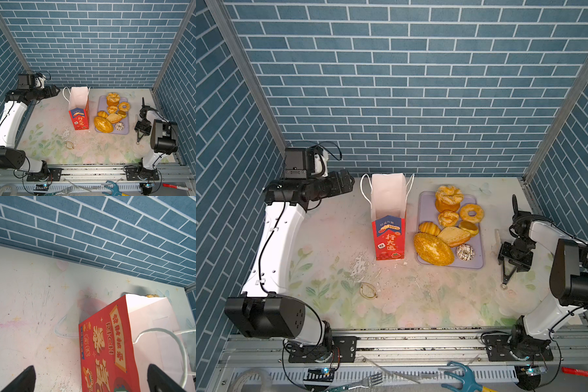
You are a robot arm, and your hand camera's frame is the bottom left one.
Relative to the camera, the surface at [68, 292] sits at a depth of 18 in.
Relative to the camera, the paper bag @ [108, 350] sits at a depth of 9 in.
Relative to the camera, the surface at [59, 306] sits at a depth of 17 in.
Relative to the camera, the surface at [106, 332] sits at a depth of 10 in.
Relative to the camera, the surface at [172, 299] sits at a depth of 29 in.
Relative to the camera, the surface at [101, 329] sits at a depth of 11 in.
